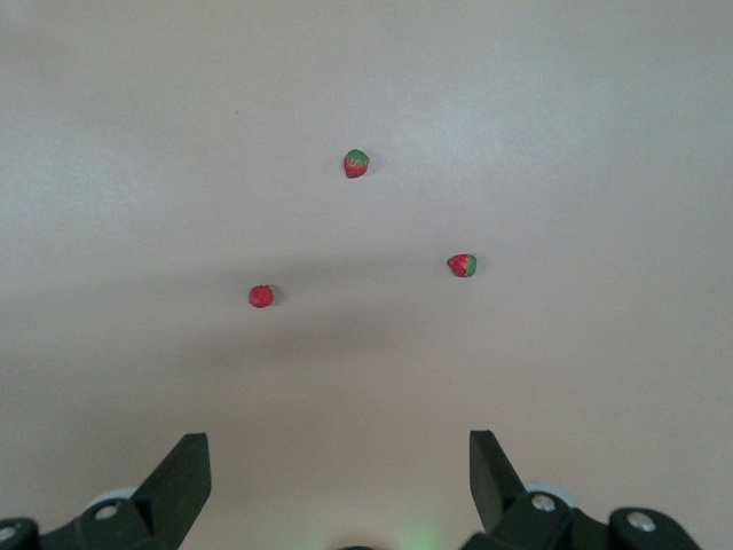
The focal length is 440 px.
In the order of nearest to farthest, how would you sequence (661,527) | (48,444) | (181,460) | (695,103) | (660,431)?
(661,527) → (181,460) → (695,103) → (660,431) → (48,444)

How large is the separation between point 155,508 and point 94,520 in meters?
0.016

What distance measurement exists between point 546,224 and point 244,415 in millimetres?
514

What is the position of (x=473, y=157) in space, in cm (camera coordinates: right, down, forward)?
(13.6, -15.6, 57.9)

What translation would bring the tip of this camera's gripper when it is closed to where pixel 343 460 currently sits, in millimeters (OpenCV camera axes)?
(-29, 219, 508)

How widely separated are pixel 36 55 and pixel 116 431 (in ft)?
1.773

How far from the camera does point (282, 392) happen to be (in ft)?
2.148

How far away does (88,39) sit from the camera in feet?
1.870

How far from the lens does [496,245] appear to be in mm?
600

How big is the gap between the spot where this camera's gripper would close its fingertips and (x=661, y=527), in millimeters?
102

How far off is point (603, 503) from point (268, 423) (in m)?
0.521

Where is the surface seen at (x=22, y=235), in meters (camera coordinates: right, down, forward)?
(-0.494, -0.059, 0.625)

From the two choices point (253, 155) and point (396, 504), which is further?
point (396, 504)

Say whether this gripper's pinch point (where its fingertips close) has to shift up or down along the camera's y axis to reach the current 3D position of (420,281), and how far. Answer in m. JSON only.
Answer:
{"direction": "up", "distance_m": 0.054}

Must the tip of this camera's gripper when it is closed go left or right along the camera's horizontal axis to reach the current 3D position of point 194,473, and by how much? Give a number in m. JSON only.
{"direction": "left", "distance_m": 0.044}

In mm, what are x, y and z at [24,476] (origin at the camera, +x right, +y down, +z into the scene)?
(-547, 316, 698)

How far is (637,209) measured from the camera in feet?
1.907

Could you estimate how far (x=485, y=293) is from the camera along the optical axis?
0.613 metres

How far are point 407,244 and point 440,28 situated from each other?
0.276 metres

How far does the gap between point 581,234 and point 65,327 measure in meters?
0.746

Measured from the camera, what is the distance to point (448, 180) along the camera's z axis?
587 millimetres

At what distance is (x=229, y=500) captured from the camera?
0.694 metres

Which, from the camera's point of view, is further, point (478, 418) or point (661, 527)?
point (478, 418)

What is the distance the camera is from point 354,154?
0.564m

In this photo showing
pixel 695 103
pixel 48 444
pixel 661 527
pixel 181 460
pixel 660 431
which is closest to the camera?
pixel 661 527

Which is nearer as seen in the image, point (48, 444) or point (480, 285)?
point (480, 285)

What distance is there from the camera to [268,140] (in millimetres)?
587
